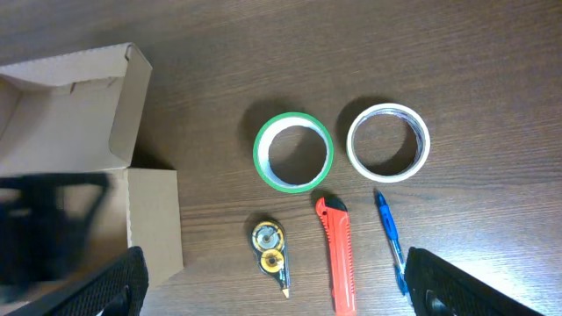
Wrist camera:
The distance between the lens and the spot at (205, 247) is 0.379 meters.
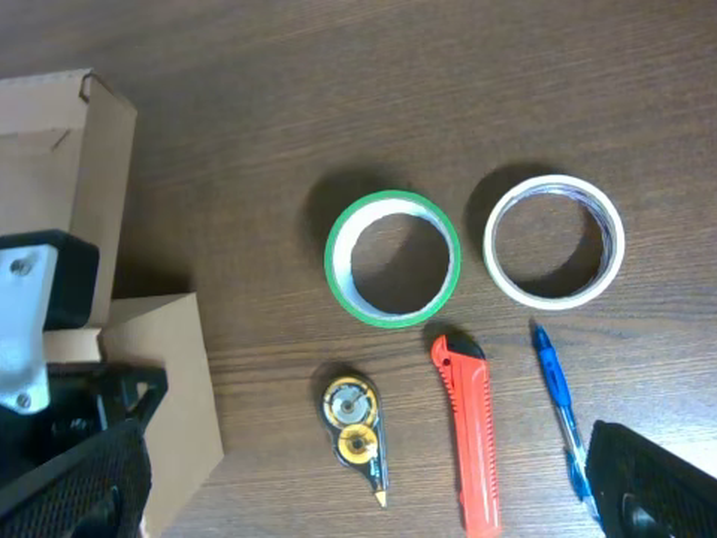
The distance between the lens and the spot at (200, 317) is 0.393 meters.
